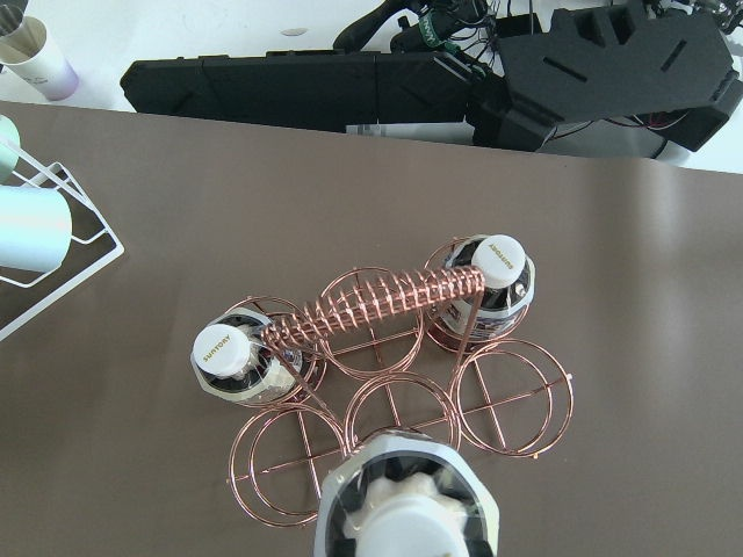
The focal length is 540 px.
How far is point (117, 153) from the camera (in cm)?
59.8
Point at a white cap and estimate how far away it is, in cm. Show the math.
Pixel: (499, 255)
Edge pixels: (486, 237), (514, 282)
Span in pixels = √((514 − 486)² + (282 − 237)²) = 53 px
Physical span ≈ 3.2 cm
Depth = focal length × physical span / span in pixels = 540 × 3.2 / 53 = 32.6 cm
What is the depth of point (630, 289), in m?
0.54
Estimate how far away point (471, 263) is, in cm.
34.4
